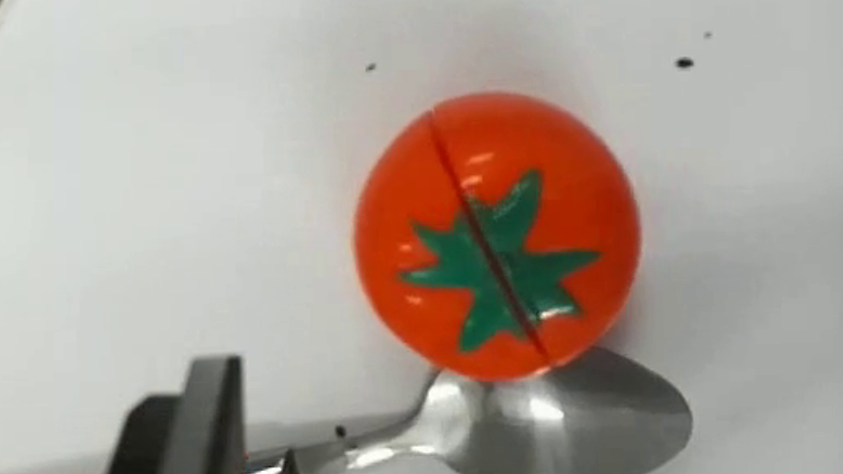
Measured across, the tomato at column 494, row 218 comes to 6 cm.
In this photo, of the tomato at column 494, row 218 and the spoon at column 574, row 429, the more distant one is the spoon.
